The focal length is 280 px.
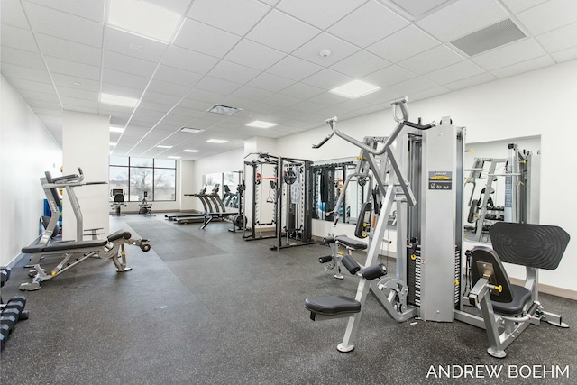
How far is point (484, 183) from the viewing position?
4484 millimetres

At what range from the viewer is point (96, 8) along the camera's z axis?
7.89ft

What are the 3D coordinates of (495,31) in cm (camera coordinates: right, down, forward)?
(202, -157, 271)

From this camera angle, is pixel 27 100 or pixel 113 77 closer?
pixel 113 77

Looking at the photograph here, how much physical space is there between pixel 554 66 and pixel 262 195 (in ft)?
21.3

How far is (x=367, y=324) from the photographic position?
2.62 metres

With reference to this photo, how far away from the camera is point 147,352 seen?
2131mm

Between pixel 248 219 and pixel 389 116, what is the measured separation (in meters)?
5.09

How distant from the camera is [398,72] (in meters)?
3.66

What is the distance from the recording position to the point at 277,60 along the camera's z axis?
339cm

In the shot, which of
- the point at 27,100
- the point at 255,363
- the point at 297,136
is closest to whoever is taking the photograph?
the point at 255,363

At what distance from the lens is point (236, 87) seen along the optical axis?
4273mm

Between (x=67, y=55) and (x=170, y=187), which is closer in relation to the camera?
(x=67, y=55)

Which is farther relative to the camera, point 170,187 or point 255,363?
point 170,187

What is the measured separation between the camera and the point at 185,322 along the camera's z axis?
8.59ft

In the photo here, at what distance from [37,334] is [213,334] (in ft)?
4.86

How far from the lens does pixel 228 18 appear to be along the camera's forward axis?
2.56 meters

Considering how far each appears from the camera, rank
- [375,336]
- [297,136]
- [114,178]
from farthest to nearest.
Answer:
[114,178]
[297,136]
[375,336]

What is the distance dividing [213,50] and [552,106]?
410 cm

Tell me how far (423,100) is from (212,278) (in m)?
4.42

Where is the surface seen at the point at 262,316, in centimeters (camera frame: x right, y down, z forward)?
(-26, 123, 276)

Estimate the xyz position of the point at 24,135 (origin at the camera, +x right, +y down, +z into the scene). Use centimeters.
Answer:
(-468, -101, 493)

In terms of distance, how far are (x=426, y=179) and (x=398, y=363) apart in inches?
64.4
